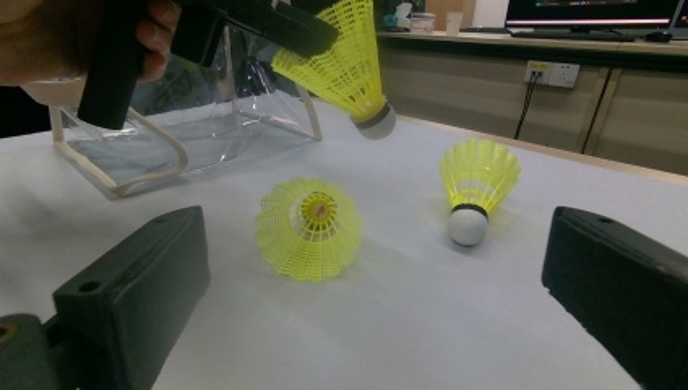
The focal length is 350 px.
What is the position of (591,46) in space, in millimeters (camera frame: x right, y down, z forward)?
(899, -539, 1262)

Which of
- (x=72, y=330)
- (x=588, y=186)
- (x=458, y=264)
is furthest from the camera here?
(x=588, y=186)

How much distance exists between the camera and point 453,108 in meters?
1.692

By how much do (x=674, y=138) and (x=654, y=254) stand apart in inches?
62.18

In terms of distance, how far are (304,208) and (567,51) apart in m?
1.494

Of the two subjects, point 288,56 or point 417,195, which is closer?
point 288,56

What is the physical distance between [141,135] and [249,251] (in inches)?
12.65

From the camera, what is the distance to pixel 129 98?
20.9 cm

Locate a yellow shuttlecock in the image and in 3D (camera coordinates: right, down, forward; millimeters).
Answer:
(346, 54), at (2, -83, 207)

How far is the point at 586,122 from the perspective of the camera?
1.356 meters

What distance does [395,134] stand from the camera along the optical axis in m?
0.482

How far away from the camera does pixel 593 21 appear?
1459 millimetres

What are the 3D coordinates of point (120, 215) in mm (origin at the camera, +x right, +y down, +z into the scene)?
(-182, 16, 287)

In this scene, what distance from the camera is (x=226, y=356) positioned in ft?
0.563

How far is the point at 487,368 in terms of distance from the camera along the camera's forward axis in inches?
6.57

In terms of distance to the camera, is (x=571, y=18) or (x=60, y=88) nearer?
(x=60, y=88)

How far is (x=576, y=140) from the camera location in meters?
1.395

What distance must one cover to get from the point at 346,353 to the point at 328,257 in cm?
6.7
